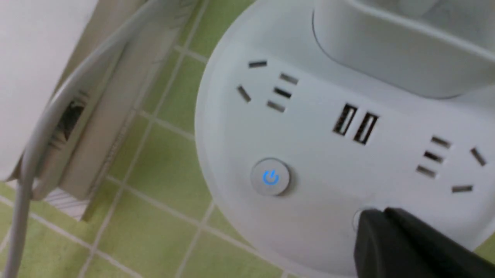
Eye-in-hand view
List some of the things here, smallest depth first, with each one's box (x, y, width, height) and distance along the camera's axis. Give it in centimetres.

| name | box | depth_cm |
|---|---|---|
| white plastic box | [314, 0, 181, 98] | 8.9 |
| white round power strip | [195, 0, 300, 278] | 13.9 |
| white cable | [2, 0, 165, 278] | 14.9 |

